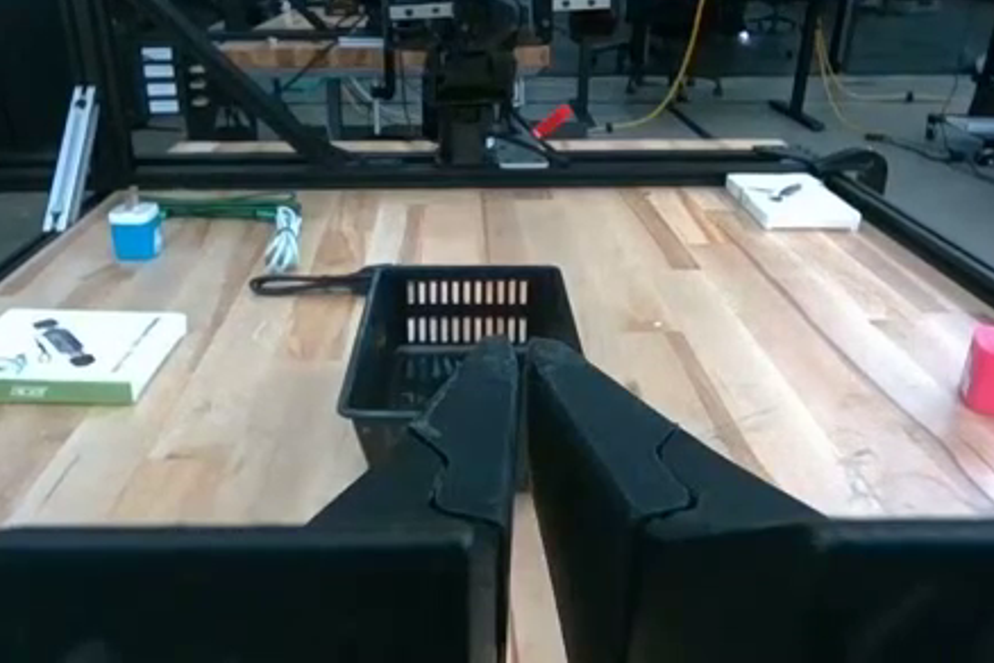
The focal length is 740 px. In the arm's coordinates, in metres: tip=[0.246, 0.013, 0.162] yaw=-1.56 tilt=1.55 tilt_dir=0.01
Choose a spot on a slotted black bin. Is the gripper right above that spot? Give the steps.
Slotted black bin: pixel (436, 307)
Where the gripper would land: below the image
Error right in the image ~ -0.035 m
Error up in the image ~ 0.314 m
Image right, in the arm's axes = (cos(yaw), sin(yaw)) = (cos(-1.56), sin(-1.56)) = (0.011, -1.000)
Image up, in the arm's axes = (-sin(yaw), cos(yaw)) = (1.000, 0.011)
Move = error right * image right + error up * image up = -0.035 * (0.011, -1.000) + 0.314 * (1.000, 0.011) = (0.314, 0.038) m
Goal = tip + move = (0.246, 0.013) + (0.314, 0.038) = (0.560, 0.051) m
Distance to move = sqrt(0.314**2 + 0.038**2) = 0.316 m
Lined up (within 0.02 m)? 0.316 >= 0.02, so no
